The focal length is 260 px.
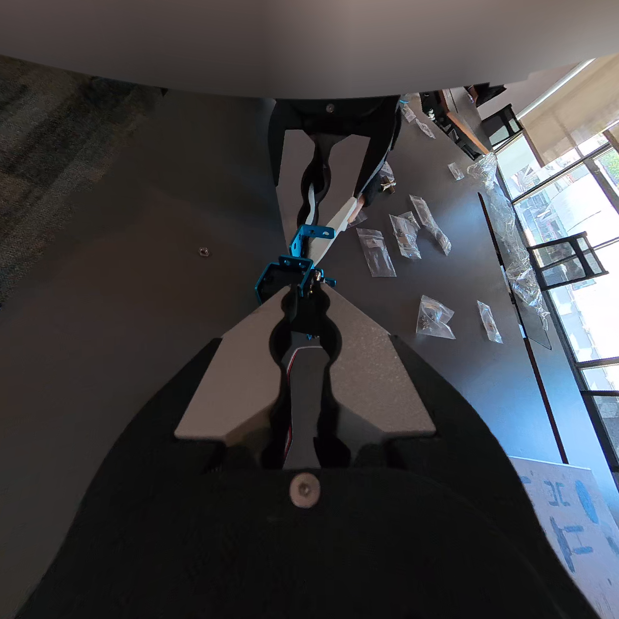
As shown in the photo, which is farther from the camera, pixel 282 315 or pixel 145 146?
pixel 145 146

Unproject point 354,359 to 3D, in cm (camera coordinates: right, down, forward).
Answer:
(1.5, 1.7, 8.6)

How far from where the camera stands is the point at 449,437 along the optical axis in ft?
0.207

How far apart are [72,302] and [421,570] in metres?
0.178

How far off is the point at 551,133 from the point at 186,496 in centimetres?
535.3

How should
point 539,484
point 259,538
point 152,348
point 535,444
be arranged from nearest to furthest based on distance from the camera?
point 259,538 < point 152,348 < point 539,484 < point 535,444

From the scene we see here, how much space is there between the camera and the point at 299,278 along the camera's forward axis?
0.539ft

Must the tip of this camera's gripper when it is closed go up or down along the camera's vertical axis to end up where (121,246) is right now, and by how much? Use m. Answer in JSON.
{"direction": "up", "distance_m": 0.025}

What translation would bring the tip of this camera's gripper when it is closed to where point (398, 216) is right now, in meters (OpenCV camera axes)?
(0.125, -0.115, 0.207)

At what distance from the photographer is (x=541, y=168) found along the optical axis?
3.641 m

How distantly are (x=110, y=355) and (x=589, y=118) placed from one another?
17.086 feet

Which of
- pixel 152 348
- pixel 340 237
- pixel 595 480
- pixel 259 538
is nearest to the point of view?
pixel 259 538

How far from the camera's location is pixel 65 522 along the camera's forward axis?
0.108 m

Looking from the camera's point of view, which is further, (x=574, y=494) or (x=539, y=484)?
(x=574, y=494)

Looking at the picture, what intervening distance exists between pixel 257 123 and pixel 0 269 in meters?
1.111

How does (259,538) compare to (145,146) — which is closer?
(259,538)

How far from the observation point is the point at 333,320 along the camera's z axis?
10.4 cm

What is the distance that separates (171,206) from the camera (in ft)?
0.614

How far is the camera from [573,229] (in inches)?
123.39

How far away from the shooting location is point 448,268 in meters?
0.388

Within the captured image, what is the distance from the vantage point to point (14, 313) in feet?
0.406

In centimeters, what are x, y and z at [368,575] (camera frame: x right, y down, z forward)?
(0.9, 4.1, 4.0)

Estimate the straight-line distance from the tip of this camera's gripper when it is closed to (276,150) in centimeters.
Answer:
11.4

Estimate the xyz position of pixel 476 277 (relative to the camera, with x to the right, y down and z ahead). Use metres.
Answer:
(0.276, -0.053, 0.431)

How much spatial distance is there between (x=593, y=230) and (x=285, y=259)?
4361mm

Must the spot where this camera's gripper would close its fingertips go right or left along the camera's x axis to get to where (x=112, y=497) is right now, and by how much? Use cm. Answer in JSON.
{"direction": "left", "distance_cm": 3.8}

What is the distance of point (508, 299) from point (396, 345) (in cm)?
50.3
